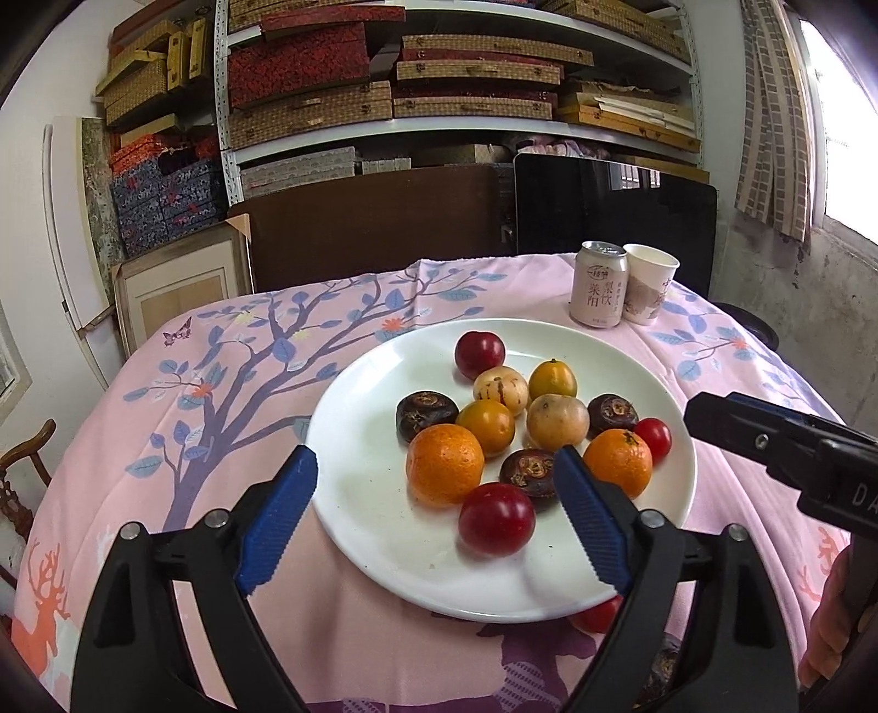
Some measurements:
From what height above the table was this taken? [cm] Around 18.3 centimetres
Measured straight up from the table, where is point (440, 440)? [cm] Around 5.1 centimetres
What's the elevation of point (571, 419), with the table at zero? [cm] Around 3.7 centimetres
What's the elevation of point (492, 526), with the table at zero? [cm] Around 3.9 centimetres
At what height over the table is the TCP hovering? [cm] Around 7.8 centimetres
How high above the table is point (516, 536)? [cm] Around 3.4 centimetres
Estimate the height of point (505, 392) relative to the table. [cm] Around 3.5 centimetres
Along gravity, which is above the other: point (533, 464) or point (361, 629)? Point (533, 464)
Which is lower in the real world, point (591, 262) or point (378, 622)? Point (378, 622)
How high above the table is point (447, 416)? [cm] Around 2.4 centimetres
